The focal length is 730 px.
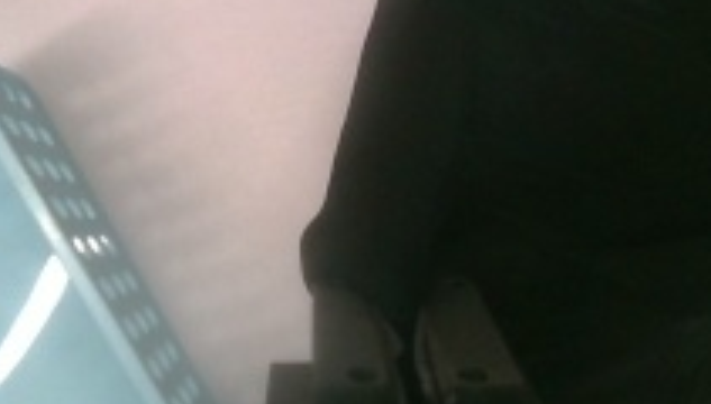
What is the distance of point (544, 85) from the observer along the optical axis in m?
0.209

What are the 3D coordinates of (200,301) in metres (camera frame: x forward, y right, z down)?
(0.280, -0.061, 0.039)

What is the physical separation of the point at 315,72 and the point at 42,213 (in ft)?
0.412

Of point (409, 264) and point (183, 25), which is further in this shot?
point (183, 25)

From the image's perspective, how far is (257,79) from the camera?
284 mm

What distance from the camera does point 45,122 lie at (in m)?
0.266

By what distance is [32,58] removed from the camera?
0.909 feet

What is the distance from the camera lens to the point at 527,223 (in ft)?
0.688

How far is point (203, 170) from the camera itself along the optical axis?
0.282 m

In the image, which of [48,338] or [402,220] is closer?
[402,220]

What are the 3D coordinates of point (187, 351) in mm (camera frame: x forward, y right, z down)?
(279, -66, 59)

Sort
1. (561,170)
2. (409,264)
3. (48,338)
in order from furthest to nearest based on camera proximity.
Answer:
(48,338) → (561,170) → (409,264)

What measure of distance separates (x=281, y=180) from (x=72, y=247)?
0.332 feet

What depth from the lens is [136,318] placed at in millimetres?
231

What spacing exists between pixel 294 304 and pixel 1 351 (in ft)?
0.384

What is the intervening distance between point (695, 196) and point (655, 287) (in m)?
0.028

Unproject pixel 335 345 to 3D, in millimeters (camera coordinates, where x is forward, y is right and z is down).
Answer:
(88, -3, 18)

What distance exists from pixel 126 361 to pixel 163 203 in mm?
96

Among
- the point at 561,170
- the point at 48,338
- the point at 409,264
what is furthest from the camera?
the point at 48,338

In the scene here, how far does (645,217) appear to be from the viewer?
0.703ft

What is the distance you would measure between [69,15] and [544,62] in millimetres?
178

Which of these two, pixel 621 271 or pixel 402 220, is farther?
pixel 621 271

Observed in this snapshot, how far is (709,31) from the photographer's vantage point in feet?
0.712
